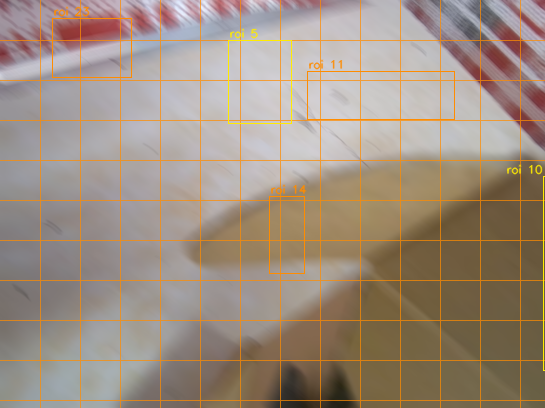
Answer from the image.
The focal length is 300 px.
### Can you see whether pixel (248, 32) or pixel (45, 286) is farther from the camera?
pixel (248, 32)

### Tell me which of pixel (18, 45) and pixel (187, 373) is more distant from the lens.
pixel (18, 45)

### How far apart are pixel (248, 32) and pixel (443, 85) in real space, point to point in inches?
12.9 inches

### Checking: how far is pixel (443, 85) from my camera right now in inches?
19.3 inches

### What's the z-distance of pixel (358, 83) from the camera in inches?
17.2 inches

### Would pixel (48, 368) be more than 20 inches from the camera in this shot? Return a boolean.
false

